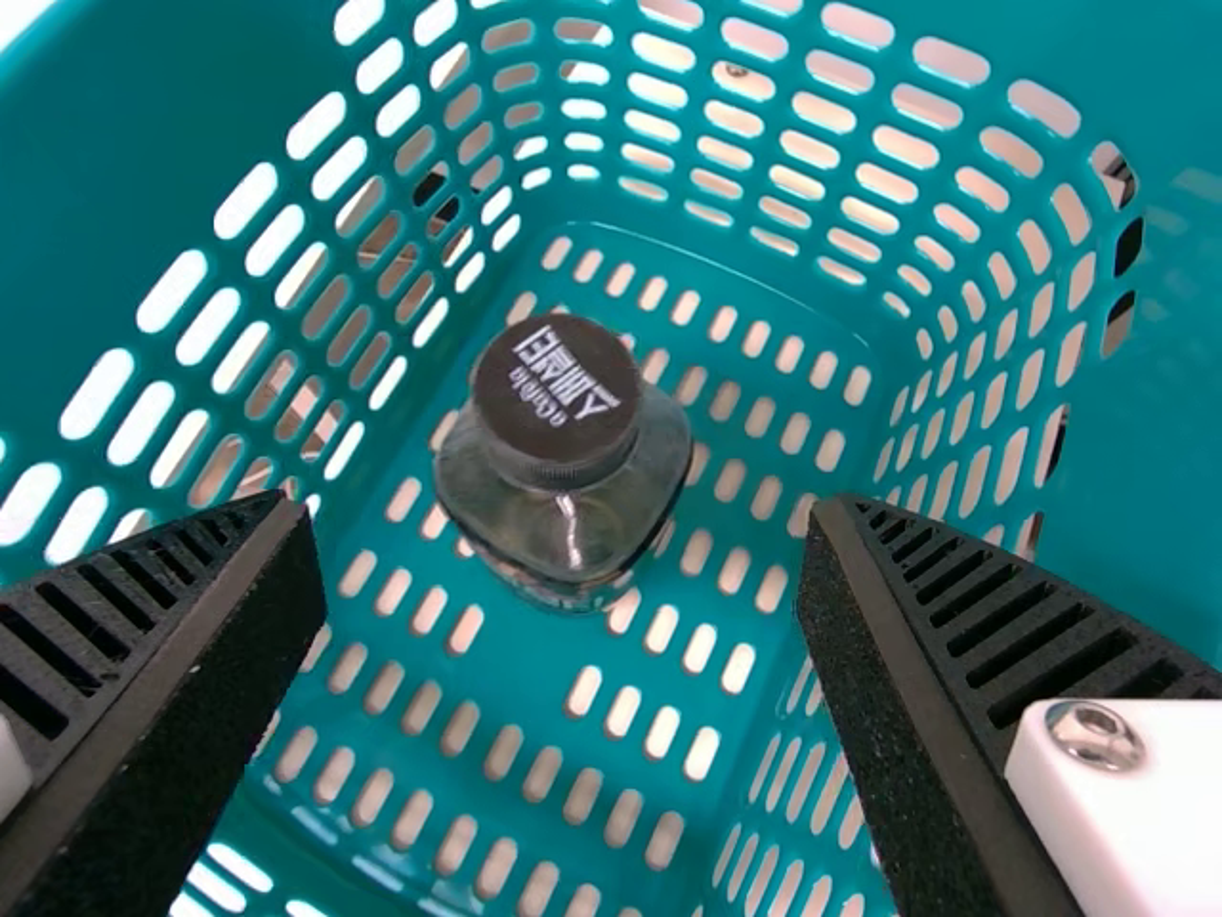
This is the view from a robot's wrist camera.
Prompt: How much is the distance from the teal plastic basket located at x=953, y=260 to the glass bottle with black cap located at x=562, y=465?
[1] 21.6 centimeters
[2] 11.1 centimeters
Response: [1] 21.6 centimeters

